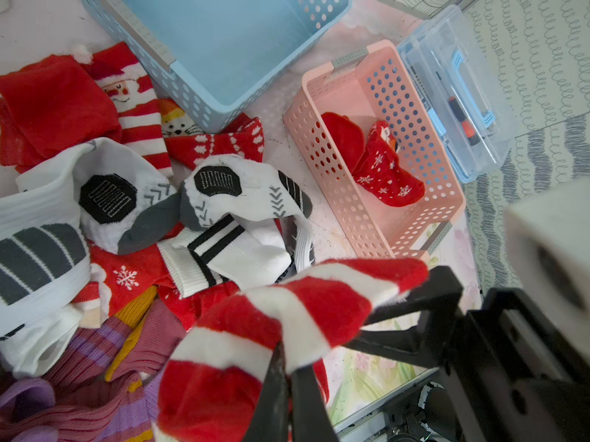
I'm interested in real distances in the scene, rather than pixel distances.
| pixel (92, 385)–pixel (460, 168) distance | 588 millimeters. |
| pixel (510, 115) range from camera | 458 millimeters. |
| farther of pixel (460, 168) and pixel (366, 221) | Pixel (460, 168). |
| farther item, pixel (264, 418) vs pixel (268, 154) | Pixel (268, 154). |
